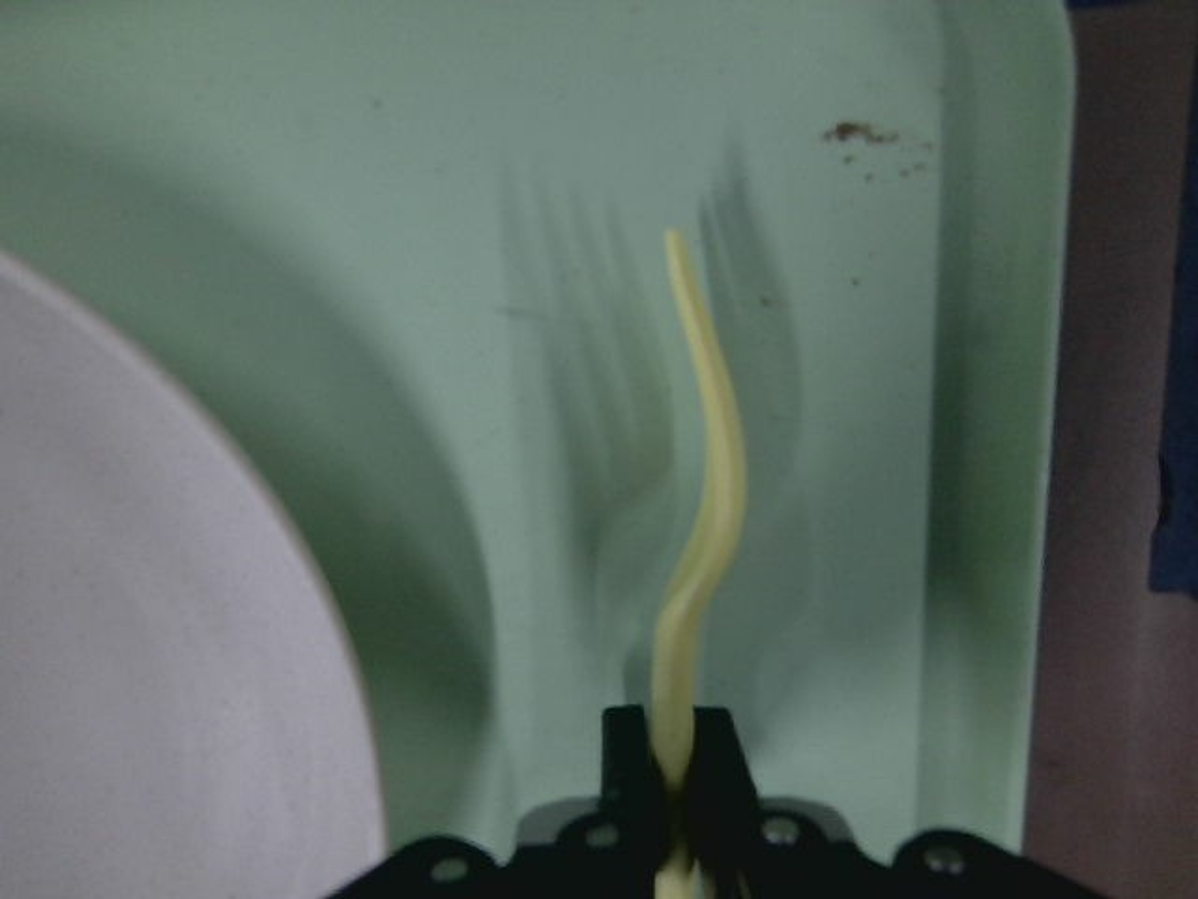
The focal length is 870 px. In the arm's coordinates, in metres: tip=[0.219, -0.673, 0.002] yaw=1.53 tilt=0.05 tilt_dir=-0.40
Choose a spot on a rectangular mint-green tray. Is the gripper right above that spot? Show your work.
Rectangular mint-green tray: pixel (377, 220)
Spot straight below the gripper: (667, 765)
Offset right in the picture ≈ -0.045 m
Offset up in the picture ≈ 0.098 m
Picture right, in the arm's axes = (cos(yaw), sin(yaw)) = (cos(1.53), sin(1.53)) = (0.041, 0.999)
Picture up, in the arm's axes = (-sin(yaw), cos(yaw)) = (-0.999, 0.041)
Move = offset right · picture right + offset up · picture up = -0.045 · (0.041, 0.999) + 0.098 · (-0.999, 0.041) = (-0.100, -0.041) m
Goal = tip + move = (0.219, -0.673) + (-0.100, -0.041) = (0.119, -0.714) m
Length of the move = √((-0.100)² + (-0.041)²) = 0.108 m
Lined up (within 0.02 m)? 0.108 ≥ 0.02, so no
